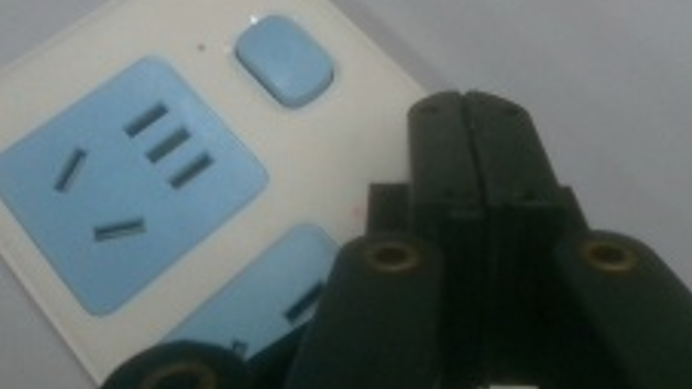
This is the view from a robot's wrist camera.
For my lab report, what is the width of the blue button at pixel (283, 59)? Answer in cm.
I'd say 1.2 centimeters.
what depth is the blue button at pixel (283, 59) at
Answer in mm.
I'd estimate 122 millimeters.
